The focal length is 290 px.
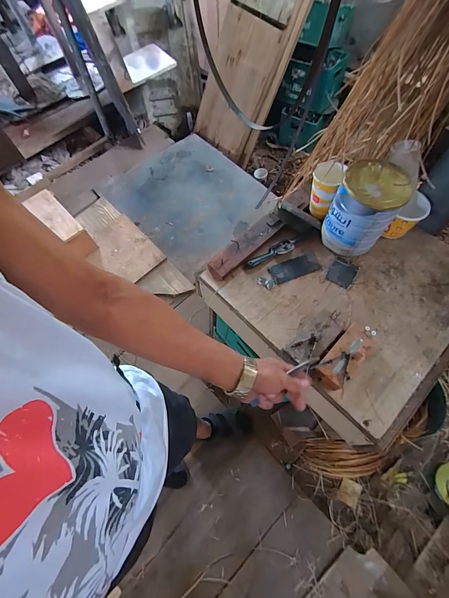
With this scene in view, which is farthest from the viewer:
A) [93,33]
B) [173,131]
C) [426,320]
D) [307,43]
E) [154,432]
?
[173,131]

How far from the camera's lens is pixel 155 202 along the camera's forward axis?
1.704m

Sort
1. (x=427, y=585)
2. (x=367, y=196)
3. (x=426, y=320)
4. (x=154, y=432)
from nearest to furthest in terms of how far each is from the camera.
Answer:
(x=154, y=432) → (x=367, y=196) → (x=426, y=320) → (x=427, y=585)

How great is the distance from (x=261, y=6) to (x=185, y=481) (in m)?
2.295

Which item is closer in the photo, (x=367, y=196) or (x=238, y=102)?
(x=367, y=196)

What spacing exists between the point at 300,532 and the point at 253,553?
0.191 meters

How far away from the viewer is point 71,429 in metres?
0.228

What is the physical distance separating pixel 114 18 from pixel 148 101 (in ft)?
1.532

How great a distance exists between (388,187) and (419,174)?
0.104m

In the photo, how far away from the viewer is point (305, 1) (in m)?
1.347

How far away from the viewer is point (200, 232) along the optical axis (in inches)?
64.97

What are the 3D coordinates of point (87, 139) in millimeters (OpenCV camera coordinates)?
(-1052, -1219, 2183)

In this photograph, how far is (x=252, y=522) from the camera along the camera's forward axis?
43.39 inches

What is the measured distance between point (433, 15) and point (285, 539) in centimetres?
146.6

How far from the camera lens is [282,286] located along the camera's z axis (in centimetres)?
63.0

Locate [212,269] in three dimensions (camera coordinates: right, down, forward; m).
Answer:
(-0.027, -0.066, 0.634)

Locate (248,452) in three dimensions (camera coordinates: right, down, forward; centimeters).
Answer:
(10.0, 64.2, 118.8)

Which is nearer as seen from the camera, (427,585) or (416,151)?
(416,151)

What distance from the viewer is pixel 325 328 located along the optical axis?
0.557m

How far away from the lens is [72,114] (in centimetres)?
222.6

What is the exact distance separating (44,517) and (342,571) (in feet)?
4.259

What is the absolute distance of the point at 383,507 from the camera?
114.6 cm

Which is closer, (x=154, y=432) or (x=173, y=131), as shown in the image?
(x=154, y=432)
